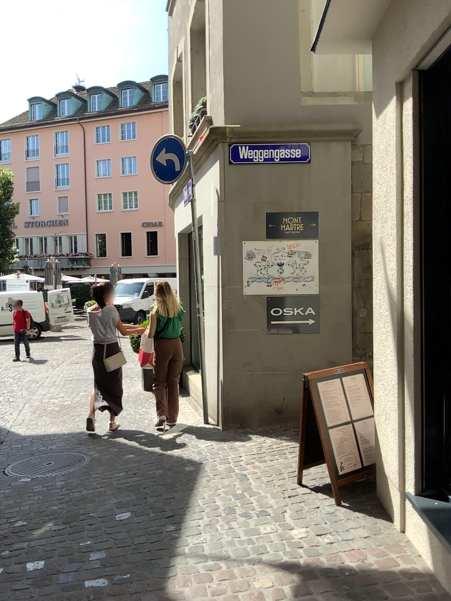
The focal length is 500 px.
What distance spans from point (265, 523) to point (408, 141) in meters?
2.33

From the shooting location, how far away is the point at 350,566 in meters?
2.51

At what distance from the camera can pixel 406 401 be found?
8.90ft

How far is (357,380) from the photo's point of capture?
350 centimetres

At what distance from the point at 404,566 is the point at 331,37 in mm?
3145

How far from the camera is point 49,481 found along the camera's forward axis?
3.91 metres

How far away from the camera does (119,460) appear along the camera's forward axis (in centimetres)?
432

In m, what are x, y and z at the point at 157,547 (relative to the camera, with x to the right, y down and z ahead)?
(-0.39, 1.39, 2.79)

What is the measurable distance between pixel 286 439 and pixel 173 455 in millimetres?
1133

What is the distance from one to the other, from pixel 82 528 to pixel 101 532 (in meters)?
0.15

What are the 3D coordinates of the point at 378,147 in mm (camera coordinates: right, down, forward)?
(919, -914, 3020)

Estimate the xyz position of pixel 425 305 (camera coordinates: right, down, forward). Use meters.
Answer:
(1.02, 0.03, 2.55)

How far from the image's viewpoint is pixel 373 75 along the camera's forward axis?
122 inches

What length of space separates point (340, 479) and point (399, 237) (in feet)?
5.48

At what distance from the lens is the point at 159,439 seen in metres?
4.92

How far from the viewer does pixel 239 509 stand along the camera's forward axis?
318cm

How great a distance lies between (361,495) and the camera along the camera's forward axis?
3.27 m
